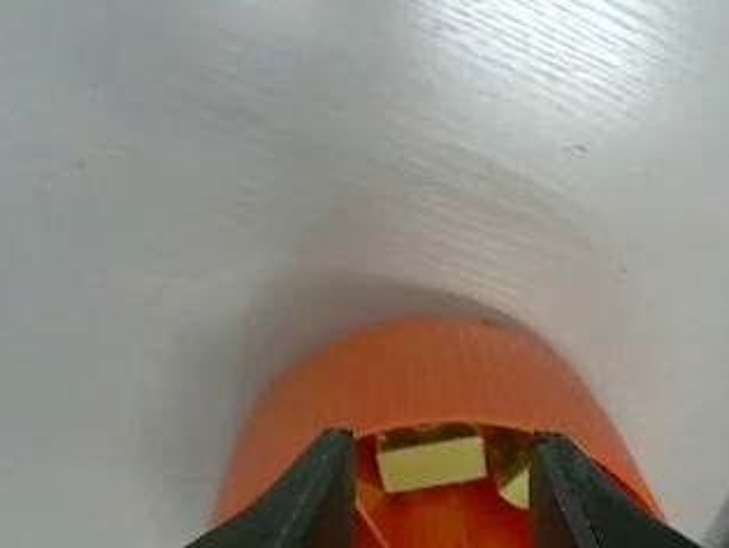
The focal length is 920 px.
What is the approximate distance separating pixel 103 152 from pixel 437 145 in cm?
11.0

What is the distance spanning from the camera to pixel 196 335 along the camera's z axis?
1.095 ft

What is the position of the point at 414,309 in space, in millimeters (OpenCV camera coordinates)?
(19, 13, 331)

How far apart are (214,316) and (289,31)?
0.102 metres

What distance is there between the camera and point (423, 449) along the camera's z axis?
265 millimetres

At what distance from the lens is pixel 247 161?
31.3 cm

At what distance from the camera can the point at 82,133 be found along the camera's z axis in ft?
1.016

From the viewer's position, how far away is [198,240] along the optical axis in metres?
0.322

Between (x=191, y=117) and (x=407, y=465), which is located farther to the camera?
(x=191, y=117)

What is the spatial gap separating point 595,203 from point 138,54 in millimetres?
160

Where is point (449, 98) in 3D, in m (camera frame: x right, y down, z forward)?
(0.029, -0.058, 0.306)

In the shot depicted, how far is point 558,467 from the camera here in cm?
12.0

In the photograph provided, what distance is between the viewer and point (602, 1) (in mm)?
295

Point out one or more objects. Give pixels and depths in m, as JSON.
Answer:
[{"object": "orange bowl", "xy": [398, 372], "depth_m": 0.267}]

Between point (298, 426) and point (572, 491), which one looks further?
point (298, 426)

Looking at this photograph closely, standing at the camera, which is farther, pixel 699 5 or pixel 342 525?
pixel 699 5

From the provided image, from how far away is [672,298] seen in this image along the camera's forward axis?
330 mm

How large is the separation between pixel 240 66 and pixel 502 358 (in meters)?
0.126
